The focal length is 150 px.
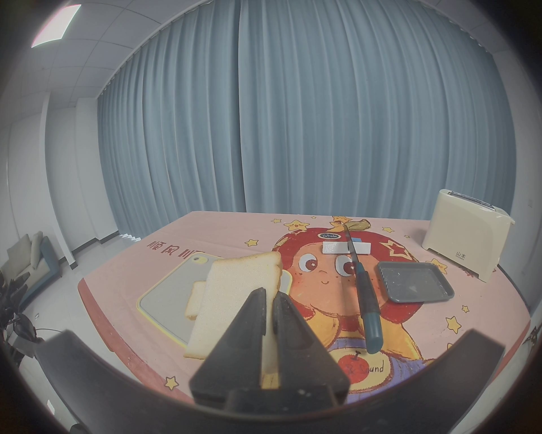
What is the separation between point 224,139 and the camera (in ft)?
3.260

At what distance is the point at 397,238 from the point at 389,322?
0.301 metres

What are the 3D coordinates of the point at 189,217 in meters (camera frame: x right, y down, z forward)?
(-0.375, -0.001, 0.622)

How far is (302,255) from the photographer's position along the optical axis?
33.0cm

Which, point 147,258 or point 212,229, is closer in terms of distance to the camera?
point 147,258

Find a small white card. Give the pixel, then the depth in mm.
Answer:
(343, 248), 317 mm

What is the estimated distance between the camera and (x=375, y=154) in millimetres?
813

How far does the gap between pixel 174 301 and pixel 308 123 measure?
107.4 centimetres

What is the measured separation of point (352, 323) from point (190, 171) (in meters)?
1.502

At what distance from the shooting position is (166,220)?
5.044 ft

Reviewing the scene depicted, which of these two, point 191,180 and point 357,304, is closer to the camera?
point 357,304

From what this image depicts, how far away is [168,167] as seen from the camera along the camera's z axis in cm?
126.3

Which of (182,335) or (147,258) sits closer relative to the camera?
(182,335)

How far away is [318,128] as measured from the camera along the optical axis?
84.5 cm

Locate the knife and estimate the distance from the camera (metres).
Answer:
(364, 288), 0.162 metres

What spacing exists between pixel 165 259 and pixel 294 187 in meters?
0.901

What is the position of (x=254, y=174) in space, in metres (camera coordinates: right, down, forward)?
(-0.122, -0.314, 1.049)

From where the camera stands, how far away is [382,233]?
0.387 m

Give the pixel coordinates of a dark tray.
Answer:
(415, 281)

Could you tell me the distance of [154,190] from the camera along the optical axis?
1416 millimetres
